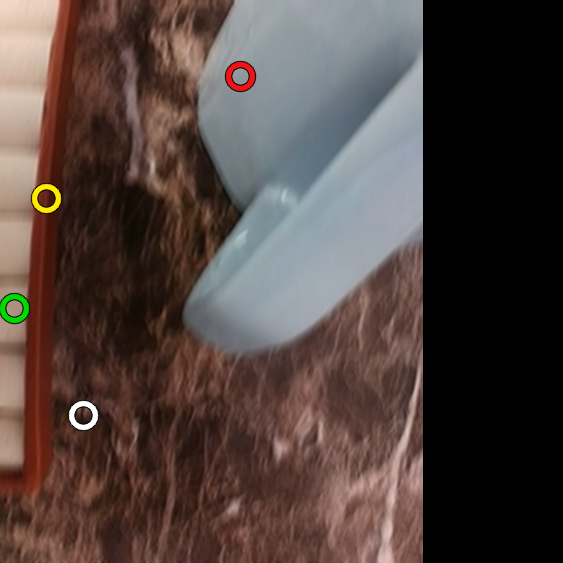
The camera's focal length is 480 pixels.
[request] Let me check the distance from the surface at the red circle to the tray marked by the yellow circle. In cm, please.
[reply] 4.9 centimeters
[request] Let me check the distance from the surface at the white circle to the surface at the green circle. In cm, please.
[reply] 3.7 centimeters
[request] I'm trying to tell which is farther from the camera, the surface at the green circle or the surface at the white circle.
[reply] the surface at the white circle
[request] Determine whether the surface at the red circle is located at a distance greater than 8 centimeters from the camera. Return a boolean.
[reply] true
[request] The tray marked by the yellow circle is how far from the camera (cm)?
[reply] 9.7 centimeters
